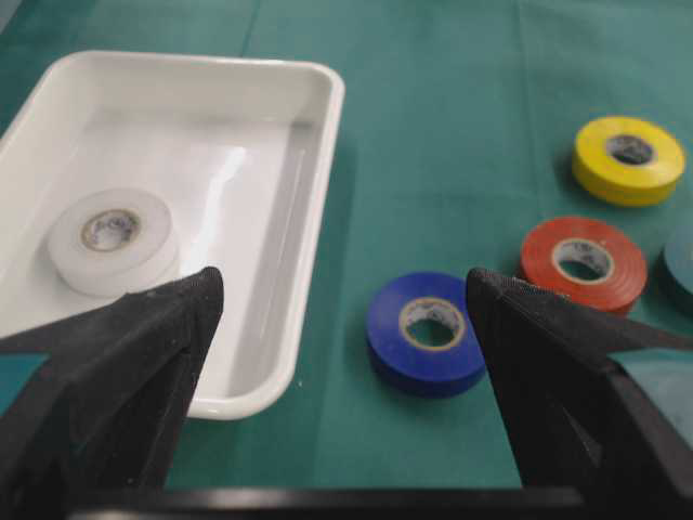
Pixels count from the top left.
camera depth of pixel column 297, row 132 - 20.8in
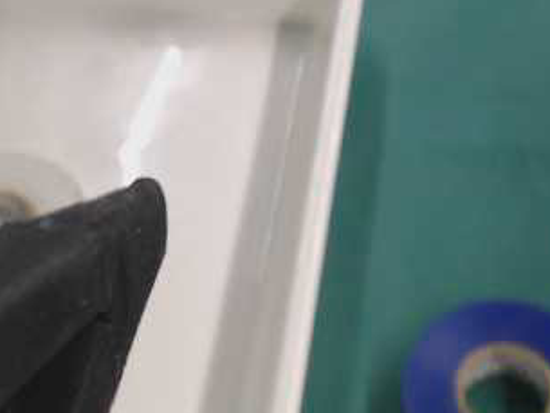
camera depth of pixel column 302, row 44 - 20.9in
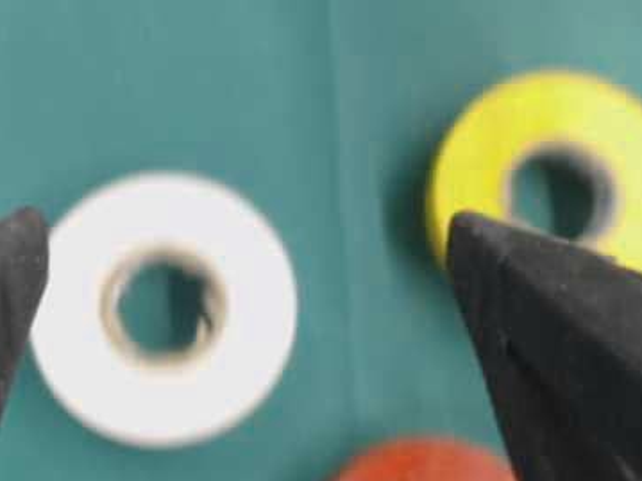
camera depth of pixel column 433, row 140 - 14.1in
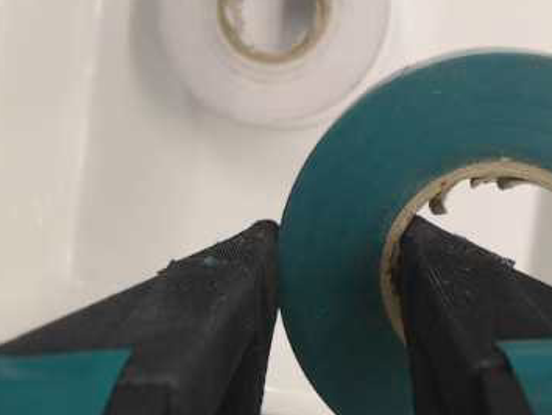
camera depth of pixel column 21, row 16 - 12.8in
